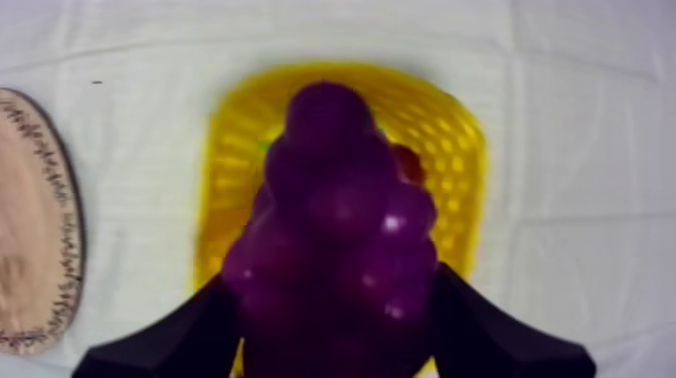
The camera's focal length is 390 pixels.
> does point (361, 18) sit closer to the lens than point (652, 267) does
Yes
> Estimate the distance that separates point (361, 18) and point (652, 267). Measure in inches.
roughly 17.8 in
> From the camera, how far is point (609, 69)? Measure in inches.
Roughly 13.9 in from the viewpoint.
> Which of point (650, 286) and point (138, 125) is at the front, depth-wise?
Should be point (138, 125).
> Give the depth of point (576, 289) relative to the camera. Measure in inches.
Looks like 14.5 in.
> Say the depth of point (522, 83). Measure in inches.
Somewhere near 13.6 in.
